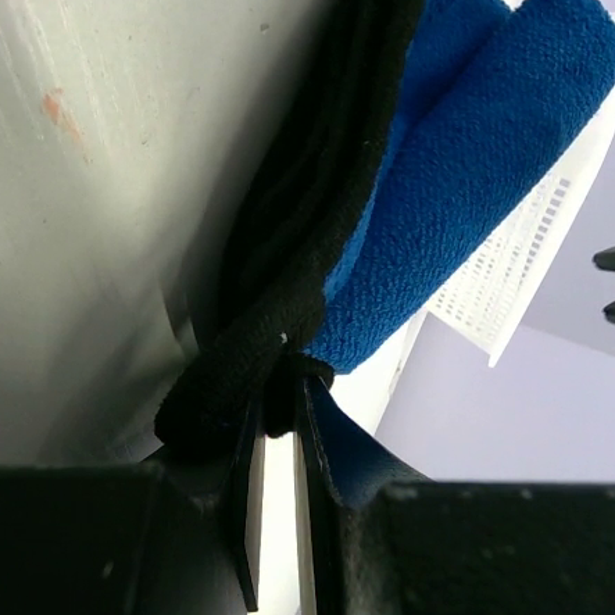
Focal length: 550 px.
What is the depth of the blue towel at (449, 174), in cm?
15.0
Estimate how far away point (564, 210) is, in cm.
44.8
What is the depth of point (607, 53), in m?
0.151
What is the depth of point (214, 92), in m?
0.089
